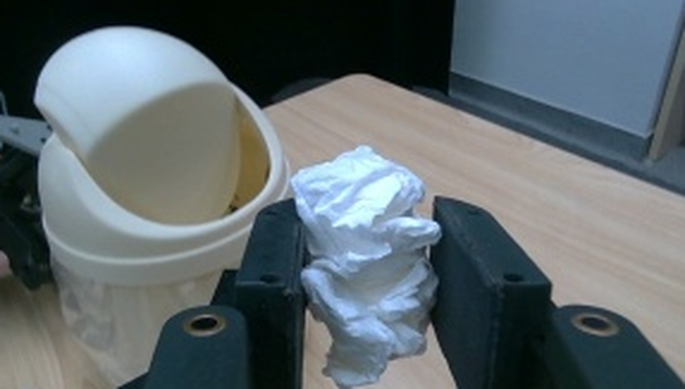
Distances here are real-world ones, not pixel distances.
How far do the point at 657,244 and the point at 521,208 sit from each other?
0.10 meters

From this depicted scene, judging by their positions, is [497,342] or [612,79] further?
[612,79]

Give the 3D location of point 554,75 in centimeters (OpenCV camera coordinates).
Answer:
(67.0, -37.6, 166.4)

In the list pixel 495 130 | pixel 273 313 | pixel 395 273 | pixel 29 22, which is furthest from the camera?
pixel 29 22

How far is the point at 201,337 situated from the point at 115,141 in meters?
0.20

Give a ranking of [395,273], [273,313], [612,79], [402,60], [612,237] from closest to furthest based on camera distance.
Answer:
1. [273,313]
2. [395,273]
3. [612,237]
4. [612,79]
5. [402,60]

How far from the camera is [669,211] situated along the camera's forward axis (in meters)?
0.43

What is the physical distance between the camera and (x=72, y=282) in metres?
0.26

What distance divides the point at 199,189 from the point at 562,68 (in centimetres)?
160.0

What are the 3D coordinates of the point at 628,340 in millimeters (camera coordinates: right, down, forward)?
(36, 18, 66)

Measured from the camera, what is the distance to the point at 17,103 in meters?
1.26

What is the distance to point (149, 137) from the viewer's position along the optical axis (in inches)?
9.78

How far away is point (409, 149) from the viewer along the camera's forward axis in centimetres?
55.4

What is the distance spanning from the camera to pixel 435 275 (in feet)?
0.31

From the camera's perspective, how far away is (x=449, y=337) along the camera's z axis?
0.293ft

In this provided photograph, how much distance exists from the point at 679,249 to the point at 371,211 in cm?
39.9

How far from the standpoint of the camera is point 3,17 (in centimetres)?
117.4

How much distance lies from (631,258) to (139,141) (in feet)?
1.16

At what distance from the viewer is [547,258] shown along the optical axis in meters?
0.40

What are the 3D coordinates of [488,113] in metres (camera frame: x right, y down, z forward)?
(0.516, -0.288, 1.867)

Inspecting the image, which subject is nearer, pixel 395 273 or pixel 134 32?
pixel 395 273

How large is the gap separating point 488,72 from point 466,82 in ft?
0.35

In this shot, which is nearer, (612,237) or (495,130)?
(612,237)
